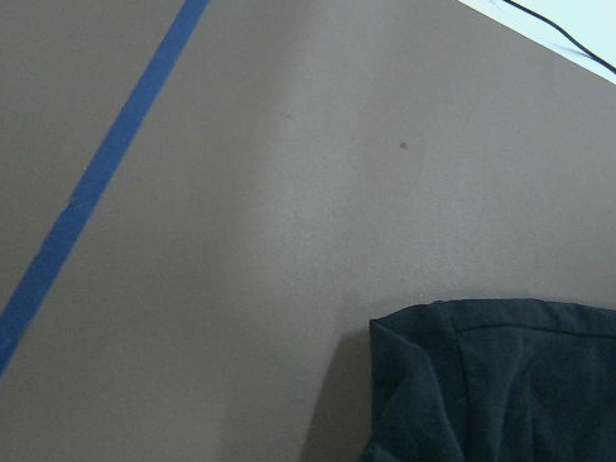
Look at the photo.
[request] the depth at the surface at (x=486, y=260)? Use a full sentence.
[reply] Seen from the camera, the surface at (x=486, y=260) lies at a depth of 0.283m.
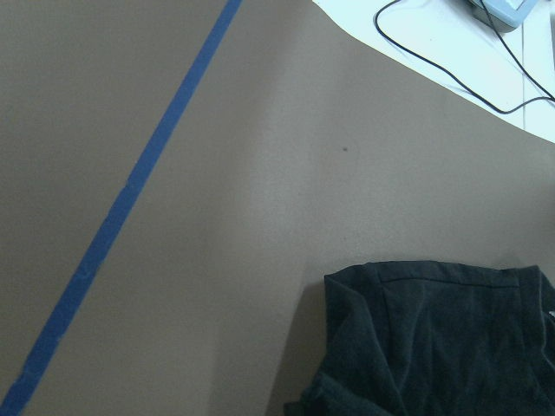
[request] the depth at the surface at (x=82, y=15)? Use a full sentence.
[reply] Seen from the camera, the surface at (x=82, y=15) lies at a depth of 0.265m.
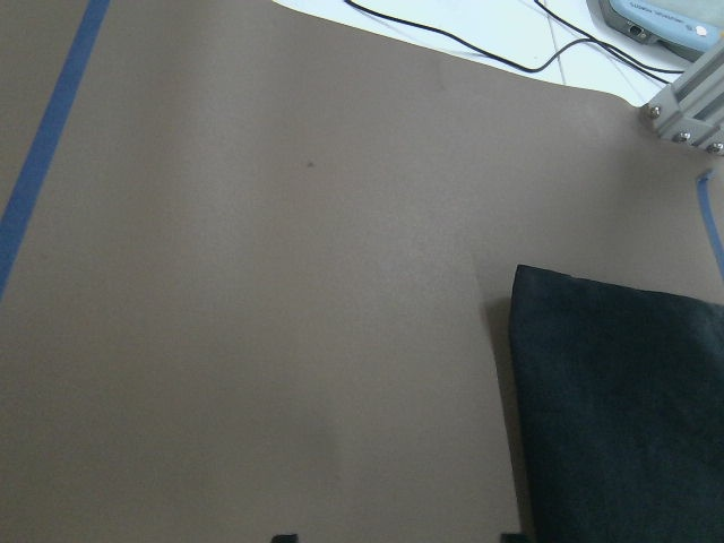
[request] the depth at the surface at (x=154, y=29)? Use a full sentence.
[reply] Seen from the camera, the surface at (x=154, y=29) lies at a depth of 0.284m.
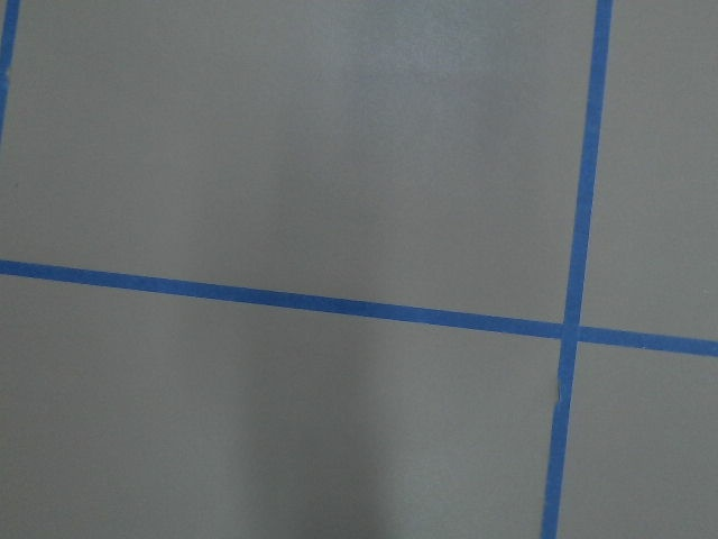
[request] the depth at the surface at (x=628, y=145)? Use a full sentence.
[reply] Seen from the camera, the surface at (x=628, y=145) lies at a depth of 0.333m.
